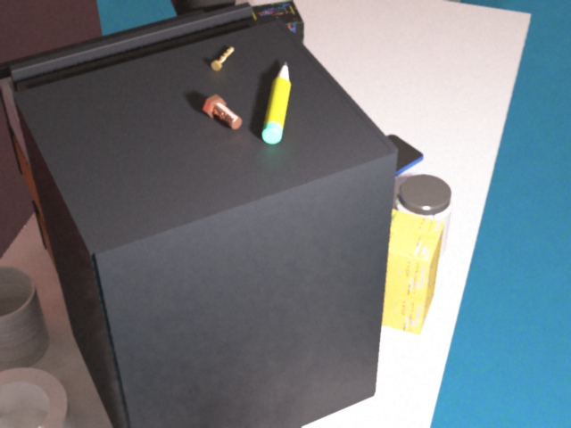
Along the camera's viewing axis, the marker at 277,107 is 35.1 inches out.
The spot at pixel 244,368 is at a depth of 38.3 inches.
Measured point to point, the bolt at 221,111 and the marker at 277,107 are 2.0 inches apart.
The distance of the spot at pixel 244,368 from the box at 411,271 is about 9.8 inches.
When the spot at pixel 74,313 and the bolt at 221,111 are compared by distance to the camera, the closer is the bolt at 221,111.
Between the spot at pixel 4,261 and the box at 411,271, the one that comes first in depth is the box at 411,271.
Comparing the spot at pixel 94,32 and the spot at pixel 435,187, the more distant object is the spot at pixel 94,32.
